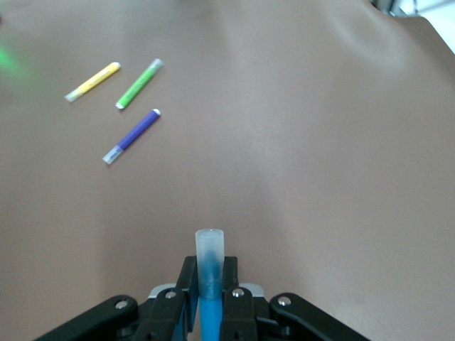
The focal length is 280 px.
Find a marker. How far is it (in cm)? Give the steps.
Location: (147, 74)
Endpoints: (118, 108), (160, 60)
Apparent size = √((160 - 118)² + (108 - 60)²) = 64 px
Real size ≈ 13.6 cm
Distance = focal length · real size / apparent size = 280 · 13.6 / 64 = 59.5 cm
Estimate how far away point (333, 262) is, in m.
0.343
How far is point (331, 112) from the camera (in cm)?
43.7
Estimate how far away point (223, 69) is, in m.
0.530
